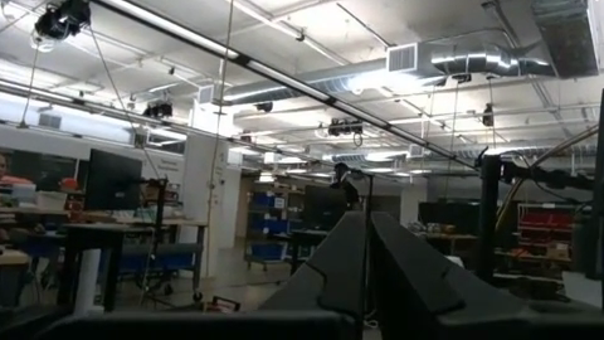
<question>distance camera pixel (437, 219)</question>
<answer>548.7cm</answer>
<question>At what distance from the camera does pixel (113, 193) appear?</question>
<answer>307.1cm</answer>
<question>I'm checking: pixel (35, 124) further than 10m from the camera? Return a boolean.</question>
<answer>false</answer>
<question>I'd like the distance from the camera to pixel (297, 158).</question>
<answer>557.7cm</answer>
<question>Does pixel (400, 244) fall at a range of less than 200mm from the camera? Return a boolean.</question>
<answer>true</answer>
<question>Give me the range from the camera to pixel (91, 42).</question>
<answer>429.3cm</answer>
